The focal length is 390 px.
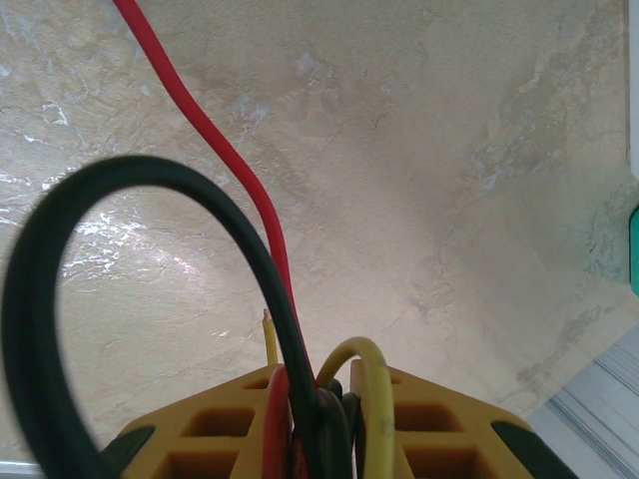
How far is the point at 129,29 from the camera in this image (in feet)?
0.421

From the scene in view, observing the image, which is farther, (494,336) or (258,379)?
(494,336)

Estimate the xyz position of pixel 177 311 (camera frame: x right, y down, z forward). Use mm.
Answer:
(-72, 39, 202)

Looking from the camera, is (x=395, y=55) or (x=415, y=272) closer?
(x=395, y=55)

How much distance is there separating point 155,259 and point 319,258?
89mm

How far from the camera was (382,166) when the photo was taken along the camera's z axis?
20.9 cm

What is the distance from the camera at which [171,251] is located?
0.181m

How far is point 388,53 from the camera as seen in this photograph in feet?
0.573

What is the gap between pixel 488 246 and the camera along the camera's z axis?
0.988 feet

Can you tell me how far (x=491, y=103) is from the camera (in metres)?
0.220

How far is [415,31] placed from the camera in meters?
0.175

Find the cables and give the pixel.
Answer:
(295, 334)

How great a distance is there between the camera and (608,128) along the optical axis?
285 mm

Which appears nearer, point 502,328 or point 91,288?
point 91,288

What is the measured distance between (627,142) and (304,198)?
0.928 feet

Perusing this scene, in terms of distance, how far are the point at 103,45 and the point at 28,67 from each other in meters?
0.024

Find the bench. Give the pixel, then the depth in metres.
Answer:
(450, 150), 0.226 metres

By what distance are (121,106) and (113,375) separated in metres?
0.144

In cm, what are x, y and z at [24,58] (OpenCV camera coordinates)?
(-9.1, -5.6, 12.1)
